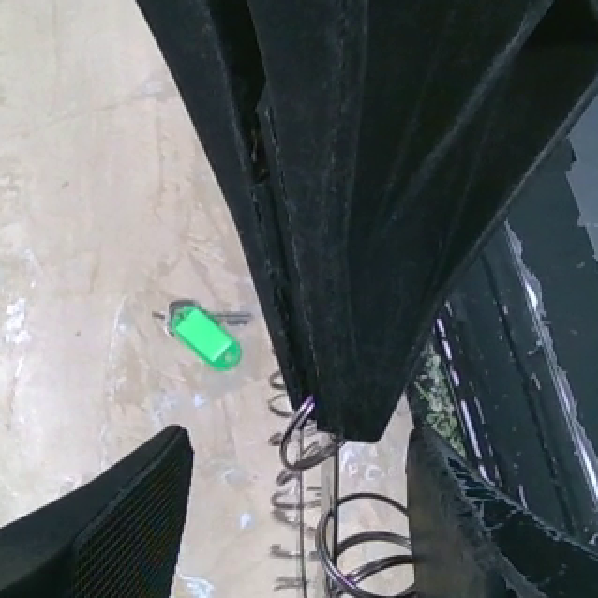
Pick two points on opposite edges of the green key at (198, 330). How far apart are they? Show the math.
Actual size ≈ 5.3 cm
Edges: (173, 308), (236, 363)
Apparent size = √((236 - 173)² + (363 - 308)²) = 84 px
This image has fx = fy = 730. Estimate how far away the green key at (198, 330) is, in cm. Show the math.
Depth = focal length · actual size / apparent size = 730 · 5.3 / 84 = 46.1 cm
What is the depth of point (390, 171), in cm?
10.8
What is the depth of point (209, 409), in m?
0.440
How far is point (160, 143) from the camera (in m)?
0.500
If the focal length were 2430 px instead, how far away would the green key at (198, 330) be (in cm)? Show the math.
Depth = focal length · actual size / apparent size = 2430 · 5.3 / 84 = 153.3 cm
